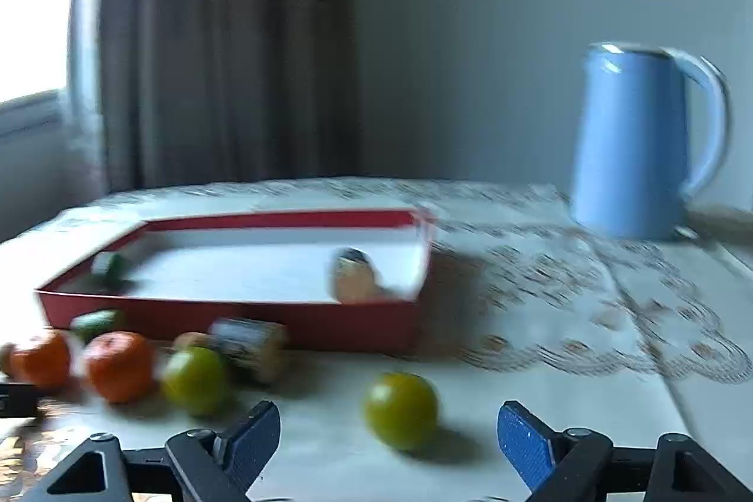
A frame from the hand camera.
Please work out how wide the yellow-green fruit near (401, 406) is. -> About 31 mm
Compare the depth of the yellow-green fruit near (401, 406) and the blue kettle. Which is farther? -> The blue kettle
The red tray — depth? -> About 375 mm
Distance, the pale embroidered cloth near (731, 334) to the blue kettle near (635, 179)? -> About 235 mm
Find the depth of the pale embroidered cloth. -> About 261 mm
